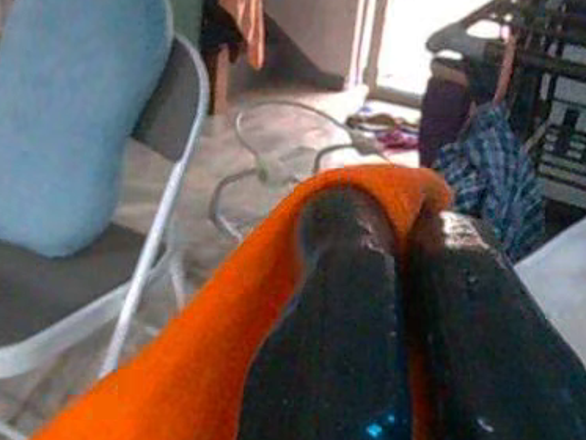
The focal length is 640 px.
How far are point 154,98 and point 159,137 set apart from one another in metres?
0.07

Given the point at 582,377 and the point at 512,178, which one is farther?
the point at 512,178

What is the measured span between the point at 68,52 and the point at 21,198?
23.2 centimetres

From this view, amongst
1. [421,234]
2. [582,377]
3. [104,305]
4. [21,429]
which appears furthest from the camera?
[21,429]

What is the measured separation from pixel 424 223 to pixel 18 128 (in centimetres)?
101.6

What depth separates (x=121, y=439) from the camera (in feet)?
0.32

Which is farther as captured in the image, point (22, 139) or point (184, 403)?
point (22, 139)

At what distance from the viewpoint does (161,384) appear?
0.10 m

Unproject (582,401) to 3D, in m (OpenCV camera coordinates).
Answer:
(0.028, 0.018, 0.060)

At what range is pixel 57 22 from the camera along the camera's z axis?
977mm

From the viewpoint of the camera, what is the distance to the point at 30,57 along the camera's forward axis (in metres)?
1.00

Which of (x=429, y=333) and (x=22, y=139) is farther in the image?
(x=22, y=139)

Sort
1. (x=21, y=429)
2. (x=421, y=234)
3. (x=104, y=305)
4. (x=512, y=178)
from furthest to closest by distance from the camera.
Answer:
(x=21, y=429) > (x=104, y=305) > (x=512, y=178) > (x=421, y=234)

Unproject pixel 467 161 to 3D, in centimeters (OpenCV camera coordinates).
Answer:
(18.8, -6.4, 66.6)

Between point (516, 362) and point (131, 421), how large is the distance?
6.0cm

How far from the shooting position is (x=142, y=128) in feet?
3.37

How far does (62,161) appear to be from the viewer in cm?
97.0

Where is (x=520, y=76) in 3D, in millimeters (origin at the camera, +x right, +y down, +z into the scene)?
(245, -155, 656)

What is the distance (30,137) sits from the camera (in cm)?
98.5

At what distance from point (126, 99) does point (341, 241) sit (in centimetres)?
93.1

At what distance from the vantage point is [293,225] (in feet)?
0.31

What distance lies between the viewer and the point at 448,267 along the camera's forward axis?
74 millimetres

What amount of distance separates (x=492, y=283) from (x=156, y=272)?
958mm
